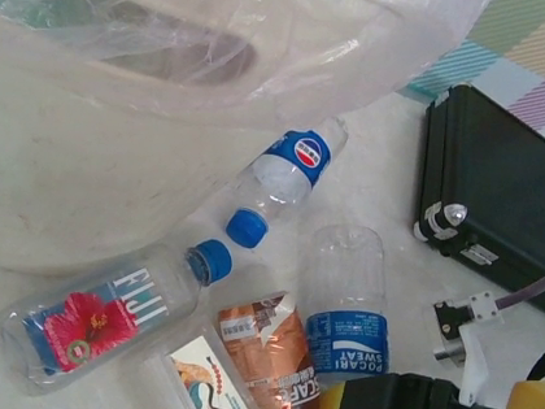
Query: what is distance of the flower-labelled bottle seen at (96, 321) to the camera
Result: 29.7 centimetres
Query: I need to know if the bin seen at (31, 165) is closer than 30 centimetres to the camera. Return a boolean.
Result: True
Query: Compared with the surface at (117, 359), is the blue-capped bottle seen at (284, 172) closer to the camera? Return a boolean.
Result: False
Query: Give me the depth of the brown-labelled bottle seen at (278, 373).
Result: 33.9 centimetres
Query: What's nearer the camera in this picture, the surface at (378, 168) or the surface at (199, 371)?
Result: The surface at (199, 371)
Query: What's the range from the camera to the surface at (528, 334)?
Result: 57.9 centimetres
